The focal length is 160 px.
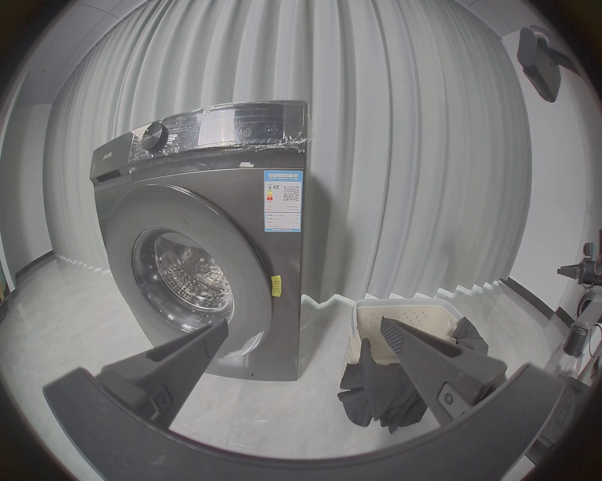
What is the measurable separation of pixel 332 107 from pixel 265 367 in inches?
42.59

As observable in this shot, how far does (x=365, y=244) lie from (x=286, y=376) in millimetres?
714

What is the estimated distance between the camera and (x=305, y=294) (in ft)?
3.28

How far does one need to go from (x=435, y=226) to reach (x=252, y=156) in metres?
1.03

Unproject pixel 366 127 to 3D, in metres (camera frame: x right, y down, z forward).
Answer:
(0.326, -0.557, 0.670)

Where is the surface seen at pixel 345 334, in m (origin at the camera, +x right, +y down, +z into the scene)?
(0.226, 0.481, 0.742)

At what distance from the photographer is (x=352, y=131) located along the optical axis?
2.275 ft

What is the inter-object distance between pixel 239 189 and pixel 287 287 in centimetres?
22.0

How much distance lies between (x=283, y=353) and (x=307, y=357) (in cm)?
27.4

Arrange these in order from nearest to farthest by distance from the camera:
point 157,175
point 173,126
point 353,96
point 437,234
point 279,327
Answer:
point 173,126 → point 157,175 → point 279,327 → point 353,96 → point 437,234

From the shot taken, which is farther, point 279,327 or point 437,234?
point 437,234

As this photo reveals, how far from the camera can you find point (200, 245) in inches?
11.04

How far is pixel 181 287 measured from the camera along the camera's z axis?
0.43 metres

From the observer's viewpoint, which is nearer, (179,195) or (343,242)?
(179,195)

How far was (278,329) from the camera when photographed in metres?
0.39

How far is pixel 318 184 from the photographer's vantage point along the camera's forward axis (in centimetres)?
76.8

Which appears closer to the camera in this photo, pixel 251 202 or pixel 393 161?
pixel 251 202

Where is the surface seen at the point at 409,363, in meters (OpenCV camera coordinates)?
(0.057, 0.065, 0.062)

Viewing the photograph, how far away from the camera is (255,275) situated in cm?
28.5

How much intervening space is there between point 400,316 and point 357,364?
27.9cm

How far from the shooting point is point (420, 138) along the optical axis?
2.112 feet

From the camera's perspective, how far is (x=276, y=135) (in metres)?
0.24

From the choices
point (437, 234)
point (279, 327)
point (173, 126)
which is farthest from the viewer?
point (437, 234)
